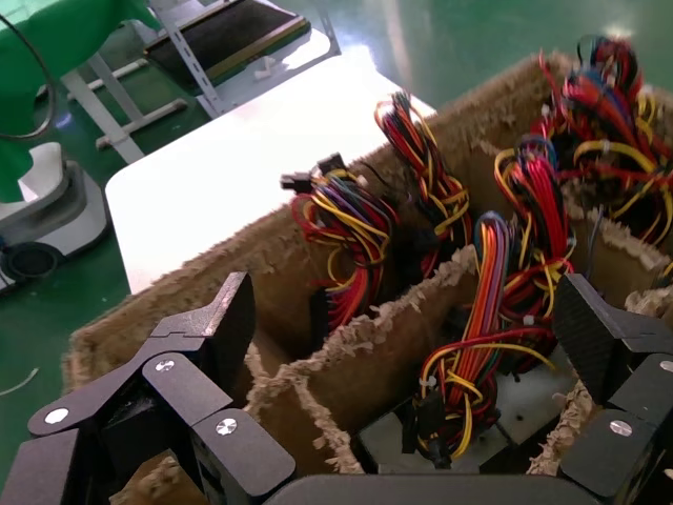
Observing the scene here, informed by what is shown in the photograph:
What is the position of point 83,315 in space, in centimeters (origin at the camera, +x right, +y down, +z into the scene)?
(-89.7, 22.4, 170.1)

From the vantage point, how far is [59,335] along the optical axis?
167.9 cm

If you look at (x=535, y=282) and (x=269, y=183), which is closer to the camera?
(x=535, y=282)

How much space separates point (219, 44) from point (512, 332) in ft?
5.841

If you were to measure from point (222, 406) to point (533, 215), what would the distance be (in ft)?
0.713

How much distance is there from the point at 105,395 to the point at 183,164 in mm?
883

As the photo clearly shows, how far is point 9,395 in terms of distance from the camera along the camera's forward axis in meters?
1.585

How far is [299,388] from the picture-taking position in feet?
0.792

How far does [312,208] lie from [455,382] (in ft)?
0.440

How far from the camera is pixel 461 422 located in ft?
0.837

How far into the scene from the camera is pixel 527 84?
0.329 metres

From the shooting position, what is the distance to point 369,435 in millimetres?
317

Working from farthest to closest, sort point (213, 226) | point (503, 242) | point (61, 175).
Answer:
point (61, 175) → point (213, 226) → point (503, 242)

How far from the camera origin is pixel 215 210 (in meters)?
0.794

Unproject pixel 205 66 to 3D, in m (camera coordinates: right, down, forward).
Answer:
(-0.452, -0.646, 1.640)

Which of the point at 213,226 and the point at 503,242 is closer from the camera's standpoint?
the point at 503,242

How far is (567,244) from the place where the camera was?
244mm
